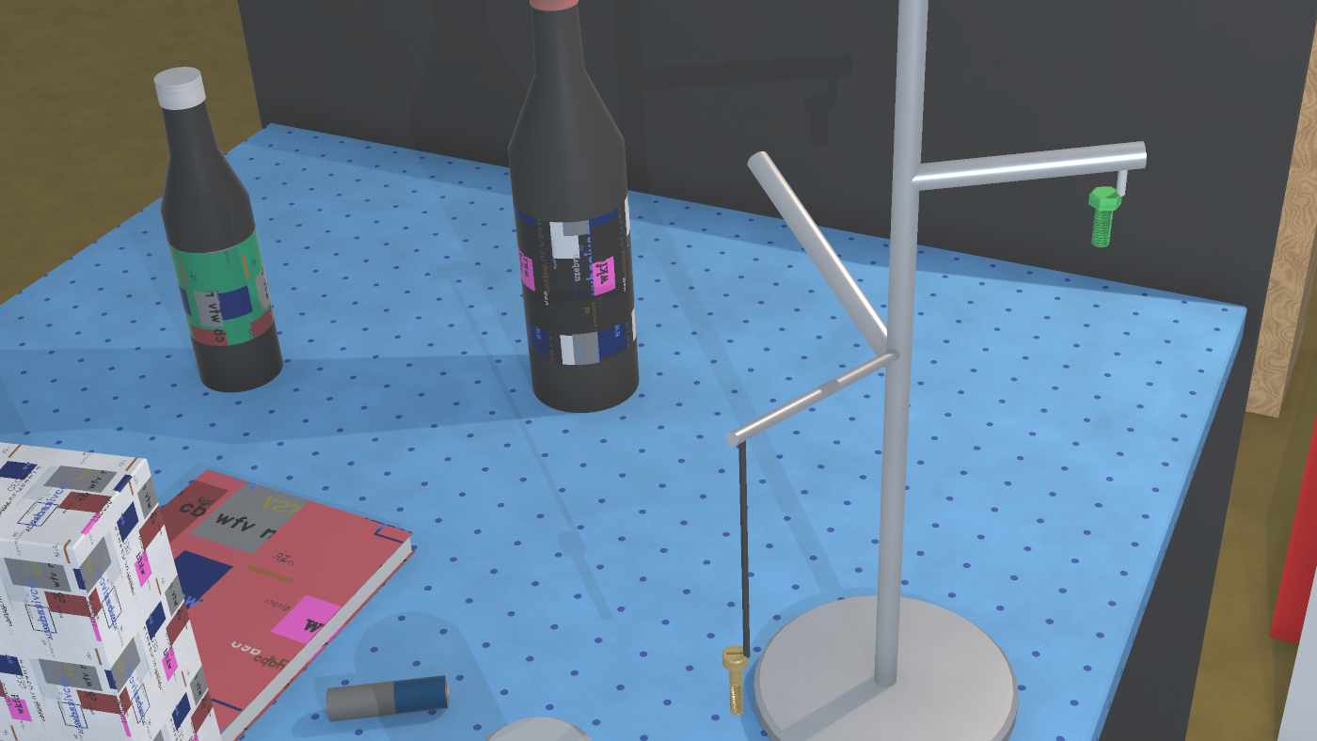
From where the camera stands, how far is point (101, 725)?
26.29 inches

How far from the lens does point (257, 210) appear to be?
4.704 ft

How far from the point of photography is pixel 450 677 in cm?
95.1

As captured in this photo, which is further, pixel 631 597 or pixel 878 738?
pixel 631 597

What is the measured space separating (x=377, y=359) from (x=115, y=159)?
246.7cm

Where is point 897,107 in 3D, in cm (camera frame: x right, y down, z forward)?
(10.3, -11.3, 72.3)

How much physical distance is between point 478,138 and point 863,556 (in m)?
0.622

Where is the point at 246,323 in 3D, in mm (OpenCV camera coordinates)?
(-288, -33, 1177)

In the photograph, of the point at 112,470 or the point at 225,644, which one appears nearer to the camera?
the point at 112,470

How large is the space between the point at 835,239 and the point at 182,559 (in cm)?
58.3

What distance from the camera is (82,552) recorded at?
0.620m

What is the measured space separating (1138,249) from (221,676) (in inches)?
28.64

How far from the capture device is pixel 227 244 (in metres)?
1.141

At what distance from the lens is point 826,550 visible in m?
1.028

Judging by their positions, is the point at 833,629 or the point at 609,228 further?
the point at 609,228

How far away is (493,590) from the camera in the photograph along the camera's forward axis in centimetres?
101.2

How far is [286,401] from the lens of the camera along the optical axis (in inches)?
46.87
